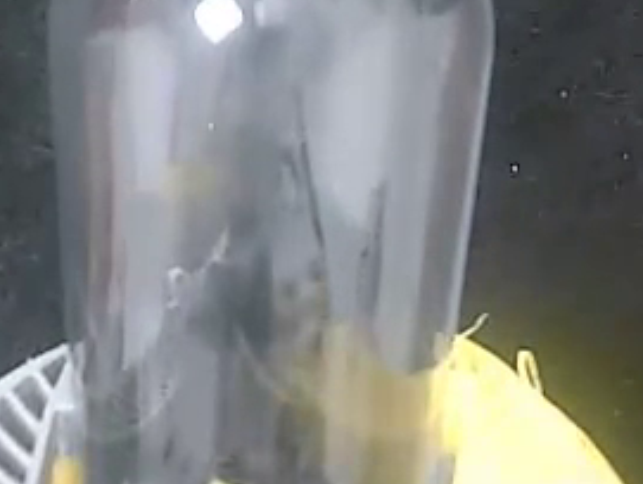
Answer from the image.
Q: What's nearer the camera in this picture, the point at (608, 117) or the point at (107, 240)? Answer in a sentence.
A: Between the point at (107, 240) and the point at (608, 117), the nearer to the camera turns out to be the point at (107, 240).
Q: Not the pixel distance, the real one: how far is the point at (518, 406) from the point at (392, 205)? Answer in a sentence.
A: Measured point to point, the point at (518, 406) and the point at (392, 205) are 1.1 inches apart.
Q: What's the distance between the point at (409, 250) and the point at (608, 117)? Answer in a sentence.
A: The point at (409, 250) and the point at (608, 117) sit about 3.6 inches from each other.
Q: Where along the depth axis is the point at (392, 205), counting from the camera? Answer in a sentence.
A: Along the camera's viewing axis, the point at (392, 205) is 4.1 inches out.
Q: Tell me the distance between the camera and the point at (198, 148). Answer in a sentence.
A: The point at (198, 148) appears at a camera distance of 3.9 inches.
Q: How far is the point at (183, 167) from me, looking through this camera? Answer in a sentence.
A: Measured from the camera, the point at (183, 167) is 3.9 inches away.
